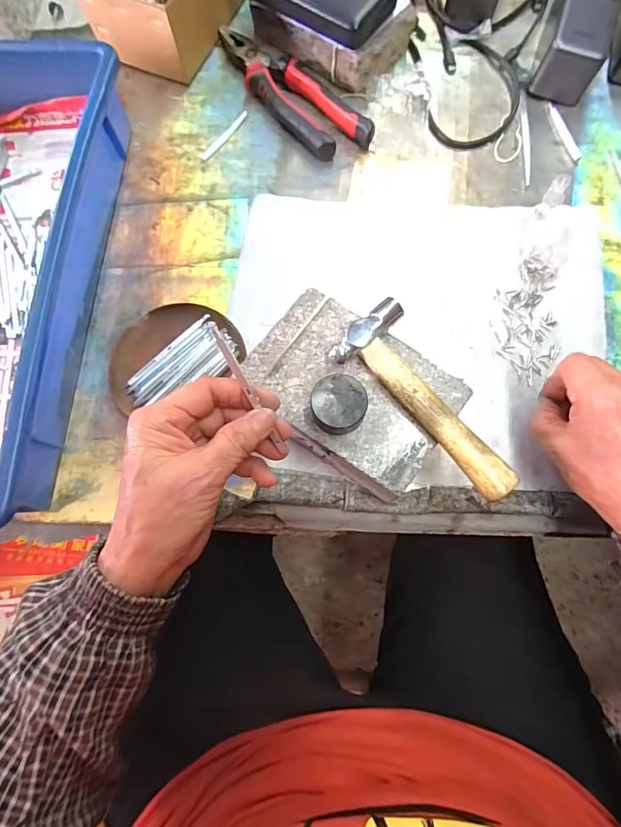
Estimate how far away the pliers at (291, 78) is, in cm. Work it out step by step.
Edges: (218, 30), (369, 149)
True span across the line of sight ~ 19.9 cm
Span in pixels = sqrt((369 - 218)**2 + (149 - 30)**2) = 192 px
Focal length ~ 430 px
Distance = focal length * true span / span in pixels = 430 * 19.9 / 192 = 44.6 cm
